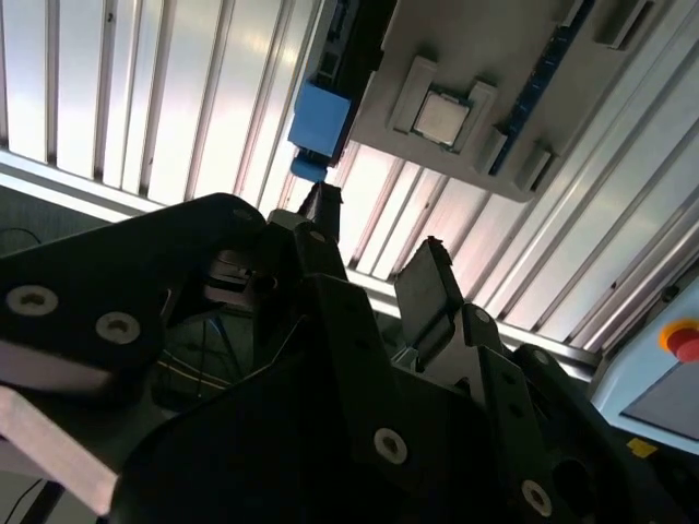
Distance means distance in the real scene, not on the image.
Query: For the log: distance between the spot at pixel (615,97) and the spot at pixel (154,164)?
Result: 37.3 centimetres
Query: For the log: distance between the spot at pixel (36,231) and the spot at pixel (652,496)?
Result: 170.0 centimetres
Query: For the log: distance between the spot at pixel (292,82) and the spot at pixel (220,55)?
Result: 5.7 centimetres
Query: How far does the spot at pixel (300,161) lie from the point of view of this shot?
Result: 19.3 centimetres
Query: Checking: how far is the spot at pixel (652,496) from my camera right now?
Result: 8.3 centimetres
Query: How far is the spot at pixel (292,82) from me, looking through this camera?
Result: 32.9 centimetres
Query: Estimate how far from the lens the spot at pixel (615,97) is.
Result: 32.2 centimetres
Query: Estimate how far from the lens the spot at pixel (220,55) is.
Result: 32.2 centimetres
